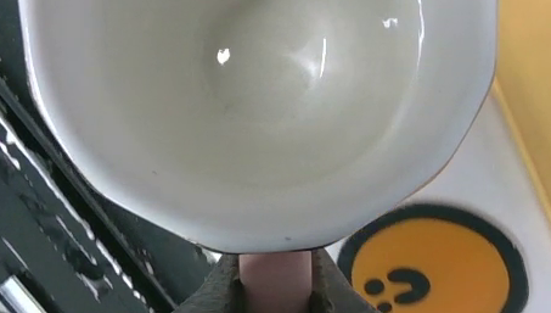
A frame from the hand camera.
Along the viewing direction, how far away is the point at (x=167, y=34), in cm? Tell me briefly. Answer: The range from the camera to the point at (x=167, y=34) is 10.0 centimetres.
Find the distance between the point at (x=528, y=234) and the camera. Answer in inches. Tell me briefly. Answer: In this image, the depth of the point at (x=528, y=234) is roughly 9.3 inches.
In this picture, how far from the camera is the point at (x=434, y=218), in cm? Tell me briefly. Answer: Looking through the camera, the point at (x=434, y=218) is about 23.8 centimetres away.
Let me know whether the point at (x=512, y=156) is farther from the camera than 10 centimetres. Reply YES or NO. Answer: YES.
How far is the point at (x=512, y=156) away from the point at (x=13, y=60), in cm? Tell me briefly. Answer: The 3D distance between the point at (x=512, y=156) and the point at (x=13, y=60) comes to 22.4 centimetres.
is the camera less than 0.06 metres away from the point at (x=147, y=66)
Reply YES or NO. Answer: NO.
